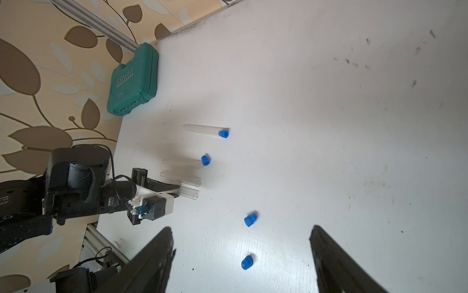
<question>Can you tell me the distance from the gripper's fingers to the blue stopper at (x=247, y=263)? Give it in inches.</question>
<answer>About 9.4 in from the blue stopper at (x=247, y=263).</answer>
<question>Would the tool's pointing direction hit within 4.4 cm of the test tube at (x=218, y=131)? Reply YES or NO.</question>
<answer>NO.</answer>
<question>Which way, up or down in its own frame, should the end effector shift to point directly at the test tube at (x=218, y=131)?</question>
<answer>To aim directly at the test tube at (x=218, y=131), the end effector must shift, in its own frame, down.</answer>
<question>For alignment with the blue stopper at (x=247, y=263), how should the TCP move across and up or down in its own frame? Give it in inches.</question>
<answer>It's 0.6 in right and 8.4 in down in the gripper's frame.</answer>
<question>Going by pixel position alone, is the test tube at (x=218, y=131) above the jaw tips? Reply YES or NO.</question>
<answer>YES.</answer>
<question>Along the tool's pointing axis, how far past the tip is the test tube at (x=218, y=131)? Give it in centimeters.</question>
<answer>29.8 cm in the pointing direction.</answer>
